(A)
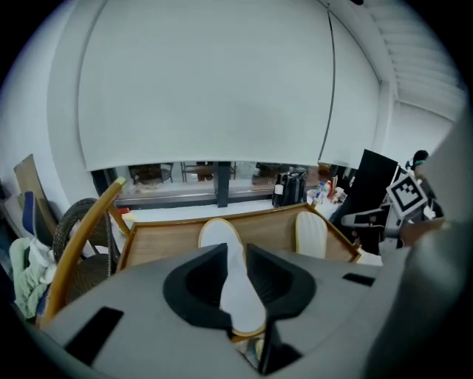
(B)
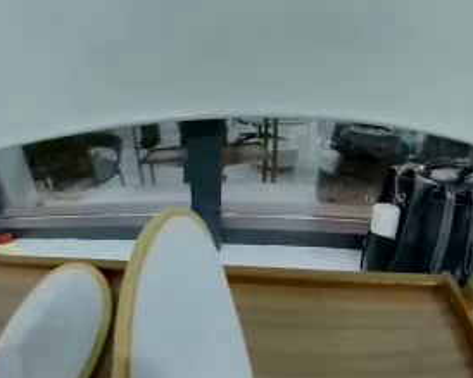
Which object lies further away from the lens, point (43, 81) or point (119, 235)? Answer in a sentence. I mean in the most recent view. Ranking point (43, 81) and point (119, 235) by depth, the farther comes out as point (119, 235).
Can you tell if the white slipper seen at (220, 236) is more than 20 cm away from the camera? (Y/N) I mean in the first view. Y
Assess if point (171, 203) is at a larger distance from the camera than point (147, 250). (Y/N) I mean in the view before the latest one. Y
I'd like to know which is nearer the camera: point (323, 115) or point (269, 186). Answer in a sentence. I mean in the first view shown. Weighing point (323, 115) against point (269, 186) for camera distance, the nearer is point (323, 115).
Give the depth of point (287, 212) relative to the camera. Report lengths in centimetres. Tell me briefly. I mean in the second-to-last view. The picture puts point (287, 212) at a depth of 39.9 cm.
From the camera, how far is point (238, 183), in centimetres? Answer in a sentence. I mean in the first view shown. The estimated depth of point (238, 183) from the camera is 111.9 cm.
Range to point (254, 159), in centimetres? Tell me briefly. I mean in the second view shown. Measured from the camera, point (254, 159) is 98.3 cm away.
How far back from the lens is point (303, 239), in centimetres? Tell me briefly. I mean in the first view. Point (303, 239) is at a depth of 28.5 cm.
